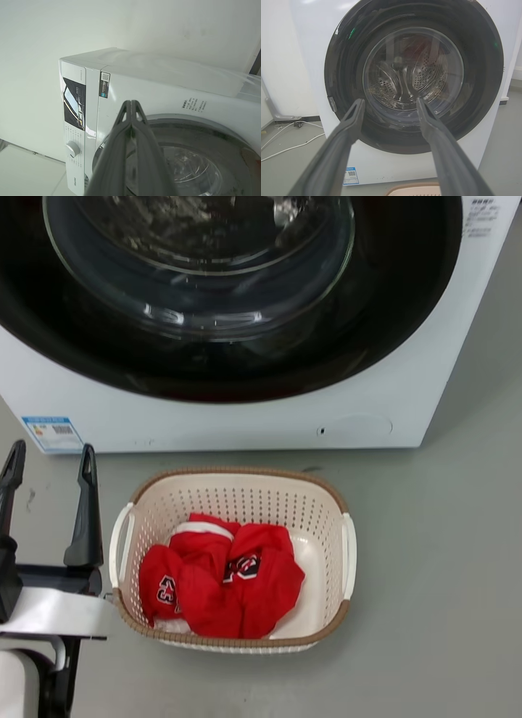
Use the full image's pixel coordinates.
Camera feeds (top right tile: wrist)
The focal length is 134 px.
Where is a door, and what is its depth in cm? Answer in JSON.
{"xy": [481, 81], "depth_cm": 38.1}
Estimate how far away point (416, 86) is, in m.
0.467
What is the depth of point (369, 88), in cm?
42.4
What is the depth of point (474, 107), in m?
0.412
